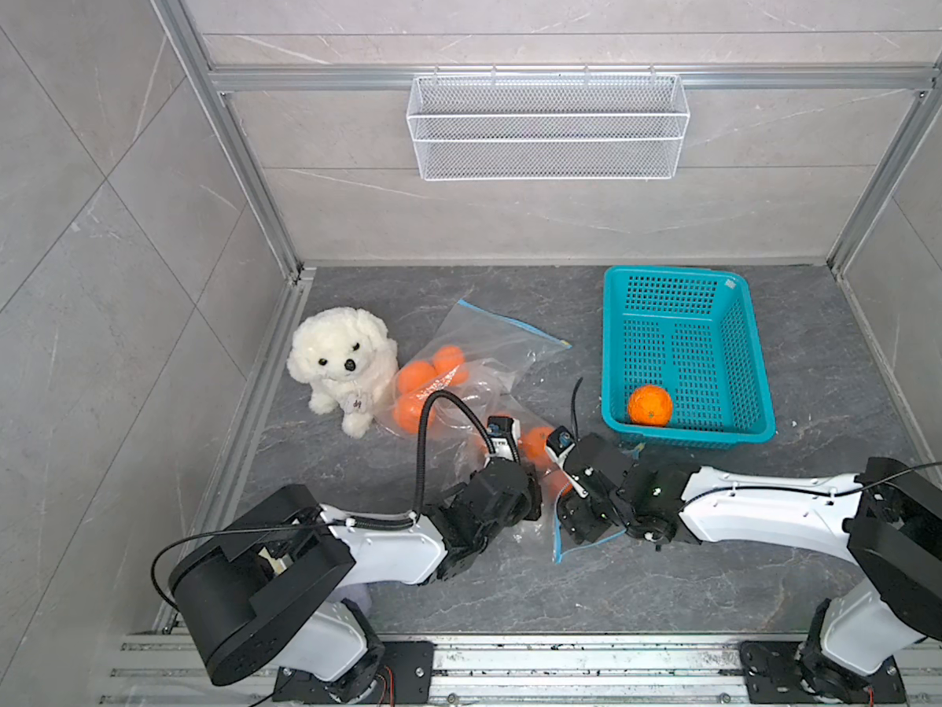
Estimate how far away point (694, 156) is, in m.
1.05
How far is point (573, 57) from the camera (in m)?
0.93
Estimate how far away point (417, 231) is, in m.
1.20
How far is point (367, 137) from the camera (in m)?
1.03
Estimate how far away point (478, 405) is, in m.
0.88
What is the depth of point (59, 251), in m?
0.67
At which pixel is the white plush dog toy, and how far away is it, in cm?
(348, 357), 86.2 cm
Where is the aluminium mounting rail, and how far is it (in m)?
(670, 675), 0.762 m
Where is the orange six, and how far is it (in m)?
(445, 358), 1.005 m
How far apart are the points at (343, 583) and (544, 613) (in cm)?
42.4
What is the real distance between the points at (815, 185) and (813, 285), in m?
0.21
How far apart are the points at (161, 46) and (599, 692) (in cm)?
110.1
